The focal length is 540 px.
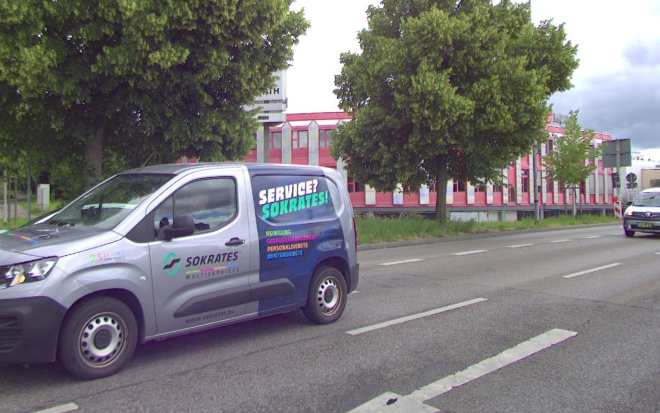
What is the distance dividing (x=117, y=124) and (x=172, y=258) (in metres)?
9.78

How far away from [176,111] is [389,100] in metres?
11.2

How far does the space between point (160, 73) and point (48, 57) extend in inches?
86.1

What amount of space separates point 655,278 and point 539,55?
14.0m

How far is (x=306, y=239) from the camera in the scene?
5.91m

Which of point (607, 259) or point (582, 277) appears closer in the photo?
point (582, 277)

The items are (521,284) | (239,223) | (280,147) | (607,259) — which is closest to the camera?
(239,223)

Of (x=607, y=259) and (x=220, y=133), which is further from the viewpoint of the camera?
(x=220, y=133)

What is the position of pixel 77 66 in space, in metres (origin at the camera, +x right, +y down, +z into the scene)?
(-5.61, -2.99, 11.21)

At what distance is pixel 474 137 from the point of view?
70.4 feet

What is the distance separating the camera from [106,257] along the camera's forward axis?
4.16 m

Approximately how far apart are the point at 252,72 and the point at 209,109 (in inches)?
53.0

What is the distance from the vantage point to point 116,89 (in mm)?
12296

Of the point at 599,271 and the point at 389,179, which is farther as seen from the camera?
the point at 389,179

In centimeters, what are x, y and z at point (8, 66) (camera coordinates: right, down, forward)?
(-634, -267, 979)

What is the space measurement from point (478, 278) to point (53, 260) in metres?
7.40

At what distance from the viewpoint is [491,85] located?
19905 mm

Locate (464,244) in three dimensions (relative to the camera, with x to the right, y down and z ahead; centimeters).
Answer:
(377, 104, 1623)

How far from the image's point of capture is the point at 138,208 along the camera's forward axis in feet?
14.6

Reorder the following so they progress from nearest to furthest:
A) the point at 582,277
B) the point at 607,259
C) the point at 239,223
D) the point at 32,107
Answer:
1. the point at 239,223
2. the point at 582,277
3. the point at 32,107
4. the point at 607,259

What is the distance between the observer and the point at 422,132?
1977 centimetres

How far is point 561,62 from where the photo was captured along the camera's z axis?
72.3 feet

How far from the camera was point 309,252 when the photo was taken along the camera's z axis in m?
5.95
